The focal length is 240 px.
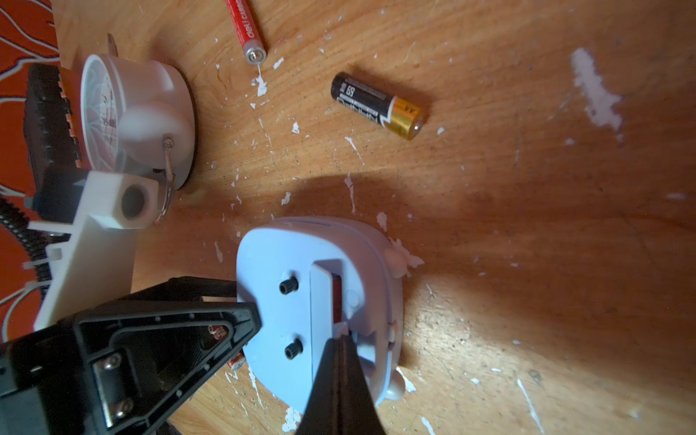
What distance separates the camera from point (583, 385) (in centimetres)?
9.1

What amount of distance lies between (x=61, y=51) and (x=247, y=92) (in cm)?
58.1

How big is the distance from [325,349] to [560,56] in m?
0.13

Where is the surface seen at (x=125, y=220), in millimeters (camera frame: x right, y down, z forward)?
(-130, 5, 147)

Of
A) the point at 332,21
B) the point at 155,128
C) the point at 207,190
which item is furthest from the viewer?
the point at 207,190

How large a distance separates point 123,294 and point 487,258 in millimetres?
207

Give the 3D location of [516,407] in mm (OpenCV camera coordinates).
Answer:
(75, 78, 104)

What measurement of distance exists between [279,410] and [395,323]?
0.487 feet

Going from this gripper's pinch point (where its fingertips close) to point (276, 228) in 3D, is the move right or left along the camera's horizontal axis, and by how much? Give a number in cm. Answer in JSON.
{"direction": "left", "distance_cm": 3.2}

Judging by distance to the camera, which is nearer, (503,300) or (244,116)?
(503,300)

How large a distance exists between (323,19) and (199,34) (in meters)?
0.14

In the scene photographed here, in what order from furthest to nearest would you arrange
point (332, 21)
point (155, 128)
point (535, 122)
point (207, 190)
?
point (207, 190), point (155, 128), point (332, 21), point (535, 122)

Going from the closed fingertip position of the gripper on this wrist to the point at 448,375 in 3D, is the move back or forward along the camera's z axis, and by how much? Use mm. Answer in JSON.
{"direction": "forward", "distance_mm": 24}

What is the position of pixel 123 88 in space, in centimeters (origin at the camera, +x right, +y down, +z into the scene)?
(-16.5, -8.7, 18.4)

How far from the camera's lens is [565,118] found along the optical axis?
0.286ft

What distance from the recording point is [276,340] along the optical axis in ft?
0.42

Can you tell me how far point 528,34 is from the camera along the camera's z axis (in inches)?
3.57

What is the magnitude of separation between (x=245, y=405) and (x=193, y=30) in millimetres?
316

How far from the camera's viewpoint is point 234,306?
130 millimetres

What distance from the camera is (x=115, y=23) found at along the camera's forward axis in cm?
30.8

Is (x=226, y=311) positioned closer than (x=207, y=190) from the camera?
Yes

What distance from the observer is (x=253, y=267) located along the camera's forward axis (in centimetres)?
13.2

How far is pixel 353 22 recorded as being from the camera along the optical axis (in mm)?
129

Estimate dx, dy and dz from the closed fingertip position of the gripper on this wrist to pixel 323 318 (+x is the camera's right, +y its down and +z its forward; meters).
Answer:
(-0.008, -0.008, 0.010)

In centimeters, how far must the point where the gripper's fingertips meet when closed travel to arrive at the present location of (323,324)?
1.4

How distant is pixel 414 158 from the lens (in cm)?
11.8

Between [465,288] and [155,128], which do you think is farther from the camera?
[155,128]
